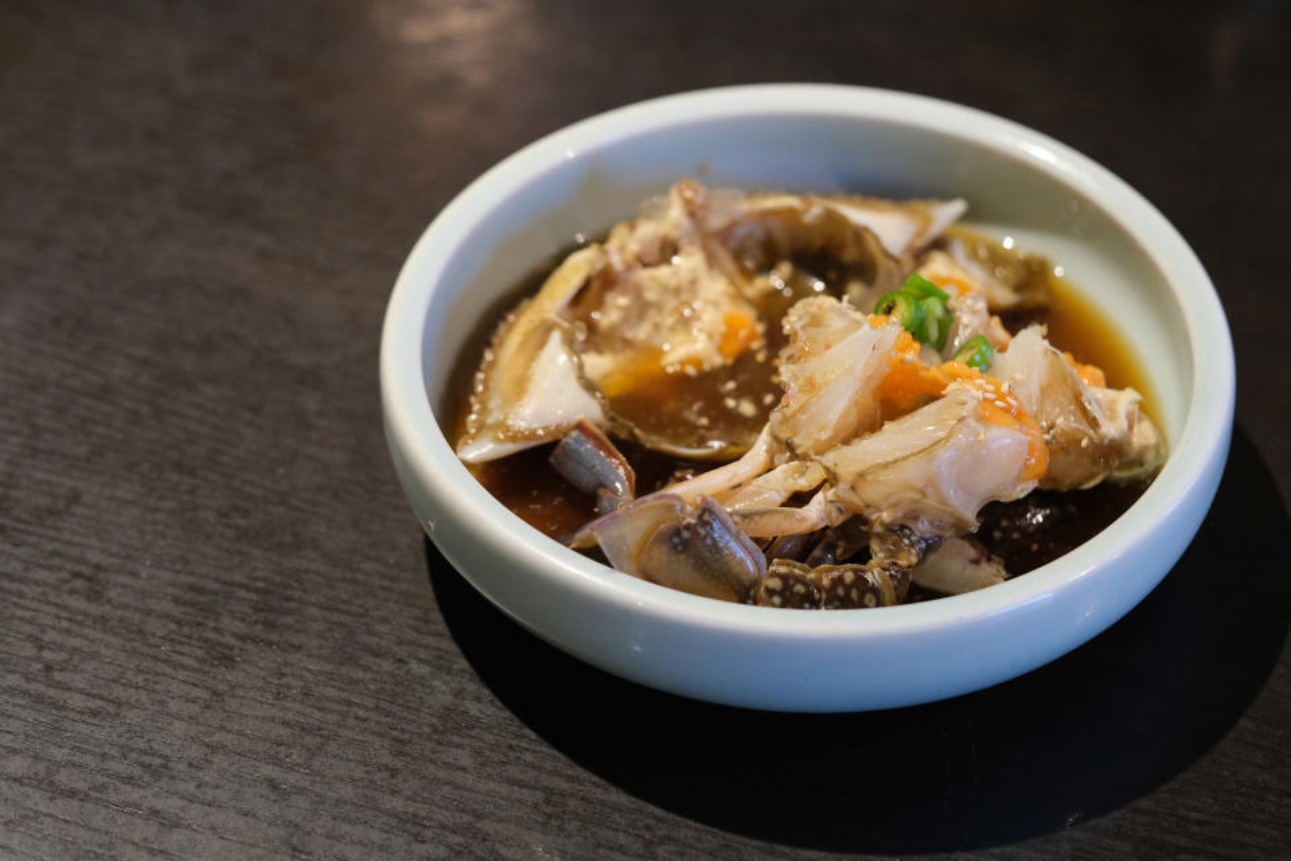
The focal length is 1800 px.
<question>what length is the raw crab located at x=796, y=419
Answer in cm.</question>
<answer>15.8 cm</answer>
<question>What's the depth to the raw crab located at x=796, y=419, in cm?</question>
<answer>40.6 cm</answer>
